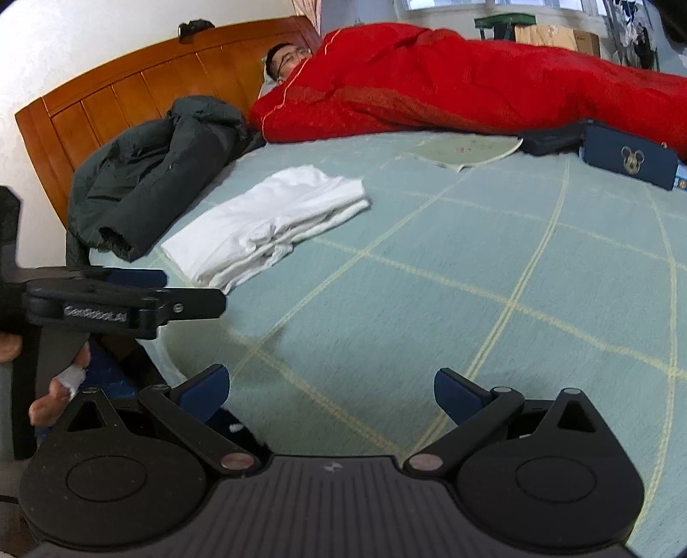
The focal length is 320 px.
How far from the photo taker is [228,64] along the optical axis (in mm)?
1007

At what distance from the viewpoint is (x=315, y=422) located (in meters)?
0.200

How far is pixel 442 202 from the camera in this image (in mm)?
377

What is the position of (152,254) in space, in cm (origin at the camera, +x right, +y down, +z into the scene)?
(-30.8, -6.9, 48.0)

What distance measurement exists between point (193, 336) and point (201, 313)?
14.3cm

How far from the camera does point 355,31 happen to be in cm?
79.5

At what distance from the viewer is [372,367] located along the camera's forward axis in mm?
220

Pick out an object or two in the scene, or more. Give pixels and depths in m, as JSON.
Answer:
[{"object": "bed cover", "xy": [493, 274], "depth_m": 0.257}, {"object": "wooden headboard", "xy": [129, 94], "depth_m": 0.776}, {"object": "dark jacket", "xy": [155, 172], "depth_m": 0.521}]

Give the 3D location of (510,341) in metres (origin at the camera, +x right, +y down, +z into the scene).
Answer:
(0.126, 0.033, 0.202)

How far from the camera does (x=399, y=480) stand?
0.053 meters

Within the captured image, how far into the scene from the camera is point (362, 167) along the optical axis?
0.547 metres

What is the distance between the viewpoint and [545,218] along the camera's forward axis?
30.2 centimetres

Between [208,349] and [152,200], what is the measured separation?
370mm

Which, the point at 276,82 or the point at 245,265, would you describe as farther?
the point at 276,82

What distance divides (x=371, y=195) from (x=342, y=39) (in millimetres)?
788

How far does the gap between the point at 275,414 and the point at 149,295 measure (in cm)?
11.9

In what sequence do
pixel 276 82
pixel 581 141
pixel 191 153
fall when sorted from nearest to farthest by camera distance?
pixel 581 141, pixel 191 153, pixel 276 82

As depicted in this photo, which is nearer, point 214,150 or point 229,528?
point 229,528
